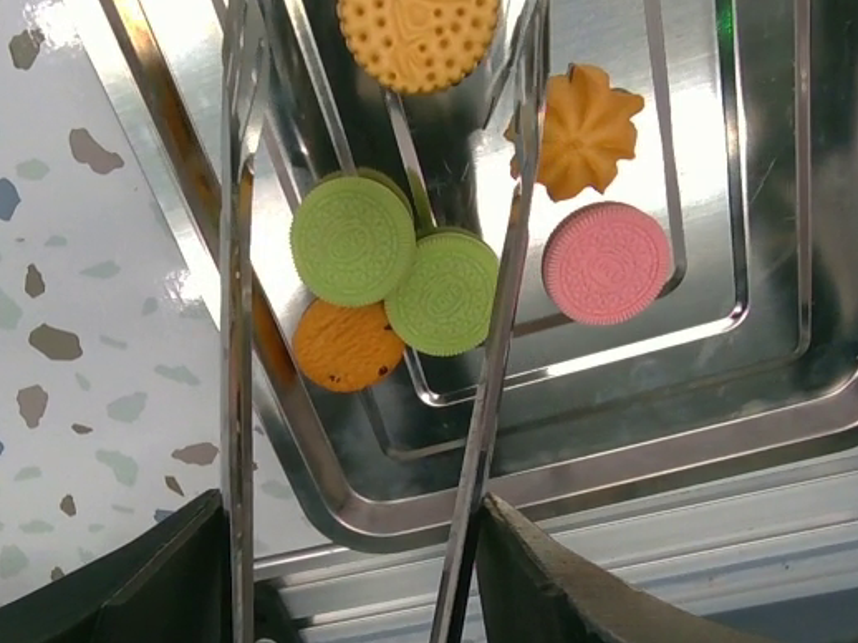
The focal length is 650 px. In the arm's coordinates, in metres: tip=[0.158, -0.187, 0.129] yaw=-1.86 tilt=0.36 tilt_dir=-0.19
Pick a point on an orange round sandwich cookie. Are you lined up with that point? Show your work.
Orange round sandwich cookie: pixel (416, 42)
Spot straight below the gripper: (374, 328)
Error right in the image ≈ 0.013 m
Error up in the image ≈ 0.097 m
Image right, in the arm's axes = (cos(yaw), sin(yaw)) = (cos(-1.86), sin(-1.86)) = (-0.285, -0.958)
Image up, in the arm's axes = (-sin(yaw), cos(yaw)) = (0.958, -0.285)
Move = error right * image right + error up * image up = 0.013 * (-0.285, -0.958) + 0.097 * (0.958, -0.285) = (0.089, -0.040) m
New position = tip + move = (0.158, -0.187) + (0.089, -0.040) = (0.247, -0.227) m
Distance to move = sqrt(0.089^2 + (-0.040)^2) = 0.098 m
Lined up (within 0.02 m)? 0.098 >= 0.02, so no
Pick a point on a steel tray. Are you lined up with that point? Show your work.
Steel tray: pixel (766, 358)
Spot straight below the gripper: (374, 328)
Error right in the image ≈ 0.156 m
Error up in the image ≈ -0.012 m
Image right, in the arm's axes = (cos(yaw), sin(yaw)) = (cos(-1.86), sin(-1.86)) = (-0.285, -0.958)
Image up, in the arm's axes = (-sin(yaw), cos(yaw)) = (0.958, -0.285)
Move = error right * image right + error up * image up = 0.156 * (-0.285, -0.958) + (-0.012) * (0.958, -0.285) = (-0.056, -0.146) m
New position = tip + move = (0.158, -0.187) + (-0.056, -0.146) = (0.102, -0.333) m
Distance to move = sqrt((-0.056)^2 + (-0.146)^2) = 0.156 m
Lined up (within 0.02 m)? 0.156 >= 0.02, so no
